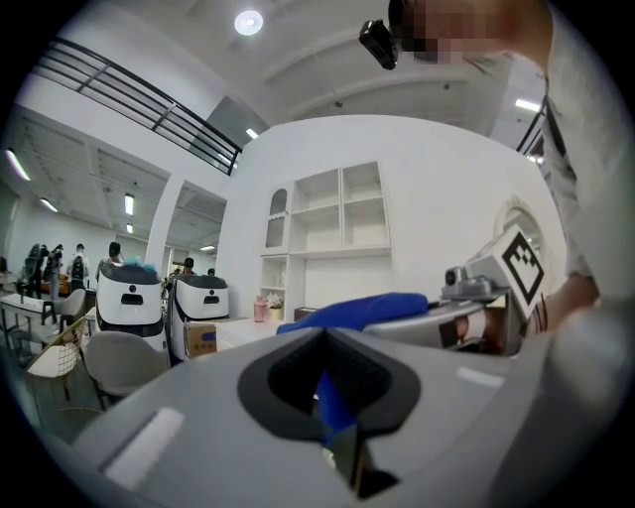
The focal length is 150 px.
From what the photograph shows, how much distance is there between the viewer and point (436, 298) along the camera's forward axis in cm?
82.8

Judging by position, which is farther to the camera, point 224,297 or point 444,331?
point 224,297

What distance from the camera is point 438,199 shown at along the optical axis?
0.917 meters

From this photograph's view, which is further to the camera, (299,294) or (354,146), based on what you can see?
(354,146)

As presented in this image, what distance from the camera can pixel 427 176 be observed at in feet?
3.189

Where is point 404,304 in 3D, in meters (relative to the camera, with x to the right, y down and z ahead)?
(0.072, 0.044, 0.116)

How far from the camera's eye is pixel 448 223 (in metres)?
0.862

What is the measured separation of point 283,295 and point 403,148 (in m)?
1.636

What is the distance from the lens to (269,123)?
3035 mm

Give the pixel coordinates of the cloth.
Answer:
[362, 311]

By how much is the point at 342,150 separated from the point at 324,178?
1.761ft

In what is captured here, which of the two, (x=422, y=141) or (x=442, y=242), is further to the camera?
(x=422, y=141)

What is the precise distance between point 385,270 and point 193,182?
2.614m

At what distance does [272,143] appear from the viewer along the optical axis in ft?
6.431

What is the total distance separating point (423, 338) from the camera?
0.085 m

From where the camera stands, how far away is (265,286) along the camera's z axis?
112.4 centimetres

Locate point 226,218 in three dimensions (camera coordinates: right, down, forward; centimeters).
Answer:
(-145.0, -53.6, 204.1)

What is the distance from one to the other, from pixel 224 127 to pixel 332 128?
332.7cm
